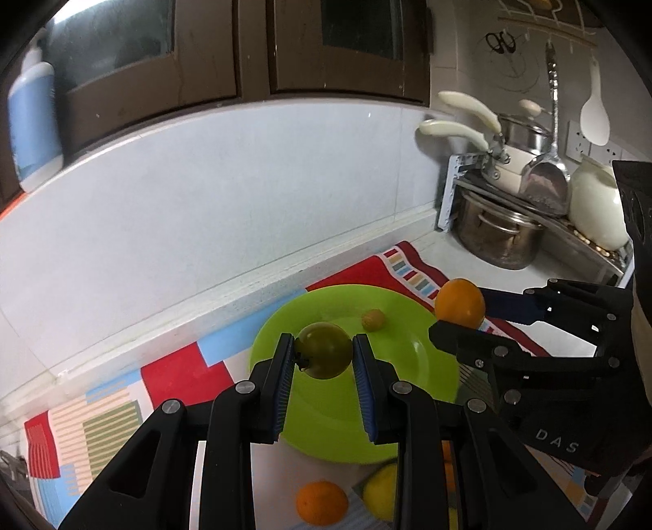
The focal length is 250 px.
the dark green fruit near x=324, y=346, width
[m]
around 0.025 metres
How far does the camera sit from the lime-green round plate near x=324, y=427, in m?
around 0.194 metres
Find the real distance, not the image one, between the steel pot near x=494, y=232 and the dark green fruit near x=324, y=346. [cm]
around 40.4 centimetres
